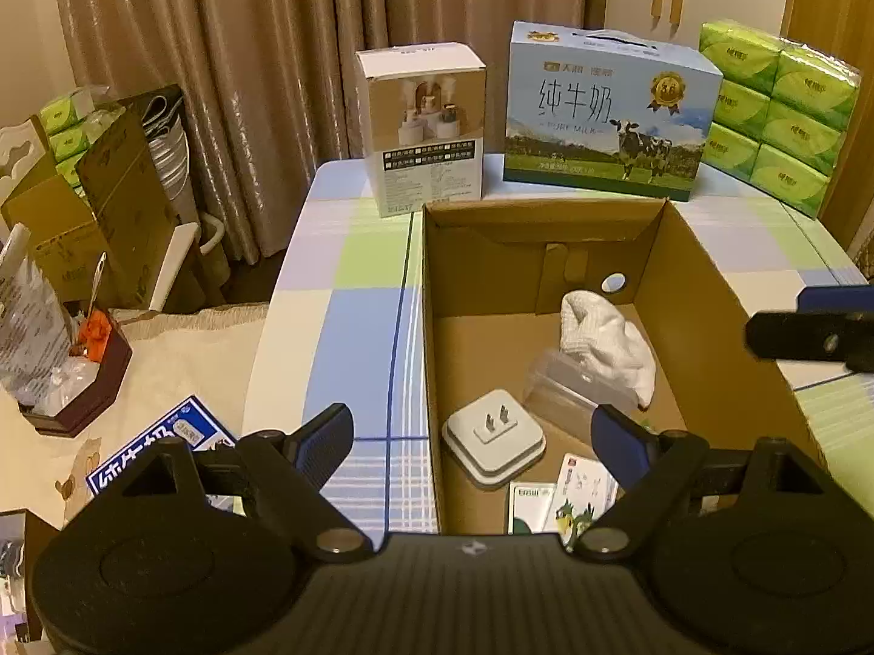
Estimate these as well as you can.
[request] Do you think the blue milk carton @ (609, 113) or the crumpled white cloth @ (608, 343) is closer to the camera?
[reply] The crumpled white cloth.
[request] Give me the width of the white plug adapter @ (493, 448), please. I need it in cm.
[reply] 6.3 centimeters.
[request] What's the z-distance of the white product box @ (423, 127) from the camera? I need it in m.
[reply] 0.475 meters.
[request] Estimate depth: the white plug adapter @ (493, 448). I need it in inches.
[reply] 12.1 inches.
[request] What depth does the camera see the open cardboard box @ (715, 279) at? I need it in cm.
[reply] 30.0 centimeters.
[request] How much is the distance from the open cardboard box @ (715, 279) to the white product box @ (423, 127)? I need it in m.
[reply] 0.341 meters.
